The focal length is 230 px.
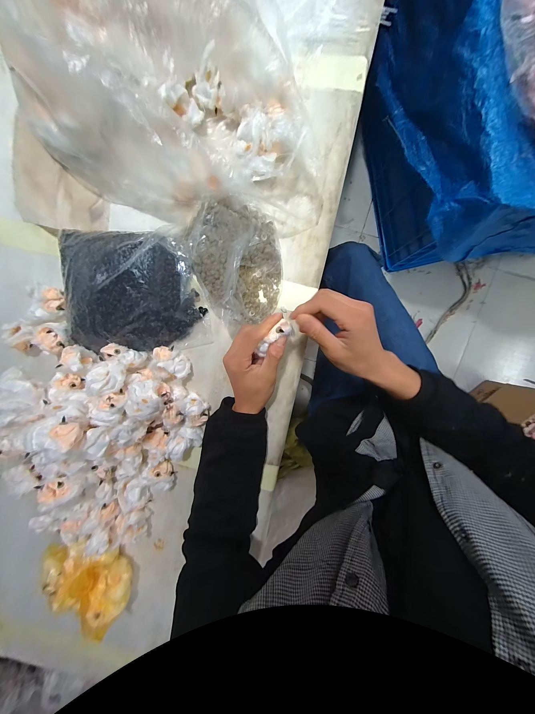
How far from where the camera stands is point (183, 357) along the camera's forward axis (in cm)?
38.0

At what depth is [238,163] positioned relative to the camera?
0.32 meters

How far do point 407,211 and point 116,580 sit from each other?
4.058 feet

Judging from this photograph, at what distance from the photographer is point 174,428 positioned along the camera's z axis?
37.0cm

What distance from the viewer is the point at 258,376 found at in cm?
30.1

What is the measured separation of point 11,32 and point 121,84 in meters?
0.13

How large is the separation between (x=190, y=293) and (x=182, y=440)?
24.0 centimetres

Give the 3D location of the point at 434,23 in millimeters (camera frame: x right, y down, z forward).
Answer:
(393, -787, 536)

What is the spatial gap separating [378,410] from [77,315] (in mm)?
531

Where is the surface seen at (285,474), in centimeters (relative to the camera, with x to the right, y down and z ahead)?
(8.4, 53.9, 104.3)

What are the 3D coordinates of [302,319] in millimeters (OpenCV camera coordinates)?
(40, -43, 261)

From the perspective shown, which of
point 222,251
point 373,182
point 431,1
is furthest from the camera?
point 373,182

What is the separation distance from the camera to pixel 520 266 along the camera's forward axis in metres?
0.98

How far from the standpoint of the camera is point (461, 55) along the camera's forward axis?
19.01 inches

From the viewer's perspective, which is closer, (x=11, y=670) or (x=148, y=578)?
(x=148, y=578)

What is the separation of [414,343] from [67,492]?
626 mm

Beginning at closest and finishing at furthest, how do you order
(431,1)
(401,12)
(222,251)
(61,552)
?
(222,251), (61,552), (431,1), (401,12)

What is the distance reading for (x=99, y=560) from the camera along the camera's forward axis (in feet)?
1.27

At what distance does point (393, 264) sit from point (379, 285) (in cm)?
67.5

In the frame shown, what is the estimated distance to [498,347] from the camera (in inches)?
41.08

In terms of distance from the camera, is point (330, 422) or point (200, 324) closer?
point (200, 324)

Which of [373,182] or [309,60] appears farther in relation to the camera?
[373,182]

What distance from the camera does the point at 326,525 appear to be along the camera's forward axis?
0.30 m
